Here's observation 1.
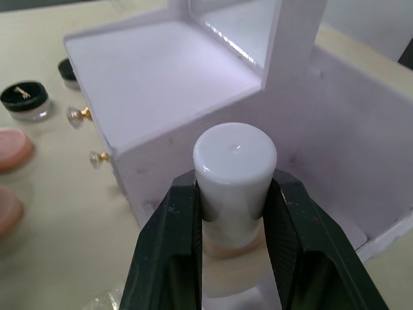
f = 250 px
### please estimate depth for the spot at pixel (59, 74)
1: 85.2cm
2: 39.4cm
2

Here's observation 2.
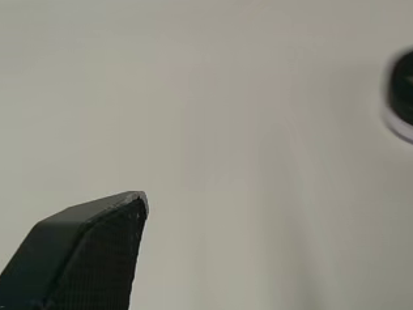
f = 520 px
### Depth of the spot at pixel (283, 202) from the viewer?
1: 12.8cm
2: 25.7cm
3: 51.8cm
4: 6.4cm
2

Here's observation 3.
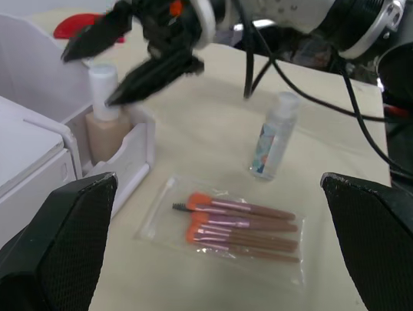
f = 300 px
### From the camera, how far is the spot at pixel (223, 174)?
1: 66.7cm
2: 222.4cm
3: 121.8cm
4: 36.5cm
4

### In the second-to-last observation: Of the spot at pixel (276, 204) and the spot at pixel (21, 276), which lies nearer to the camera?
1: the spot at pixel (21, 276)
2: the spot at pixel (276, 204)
1

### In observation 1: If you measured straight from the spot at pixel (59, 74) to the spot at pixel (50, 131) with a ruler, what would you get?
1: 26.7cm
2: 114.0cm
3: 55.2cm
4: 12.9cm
4

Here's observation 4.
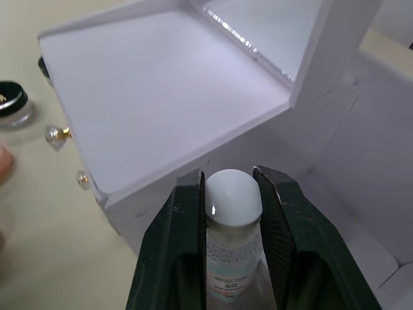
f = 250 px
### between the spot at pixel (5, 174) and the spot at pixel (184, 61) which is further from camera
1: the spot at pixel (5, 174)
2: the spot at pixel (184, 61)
1

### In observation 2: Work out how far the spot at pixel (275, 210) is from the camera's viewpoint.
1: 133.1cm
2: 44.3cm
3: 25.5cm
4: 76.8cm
3

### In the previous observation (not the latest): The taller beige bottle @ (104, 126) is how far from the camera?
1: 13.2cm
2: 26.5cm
2

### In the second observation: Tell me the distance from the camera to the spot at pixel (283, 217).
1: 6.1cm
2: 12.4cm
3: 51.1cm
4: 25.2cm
4

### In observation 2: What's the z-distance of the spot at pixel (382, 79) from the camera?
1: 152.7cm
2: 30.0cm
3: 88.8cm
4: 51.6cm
2

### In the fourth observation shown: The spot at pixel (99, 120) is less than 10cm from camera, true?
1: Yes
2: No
2

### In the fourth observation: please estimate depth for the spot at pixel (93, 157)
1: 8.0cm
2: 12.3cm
2

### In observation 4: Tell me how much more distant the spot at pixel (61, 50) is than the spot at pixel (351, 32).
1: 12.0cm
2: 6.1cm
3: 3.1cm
2

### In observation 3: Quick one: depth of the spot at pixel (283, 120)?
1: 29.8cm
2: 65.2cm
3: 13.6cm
1

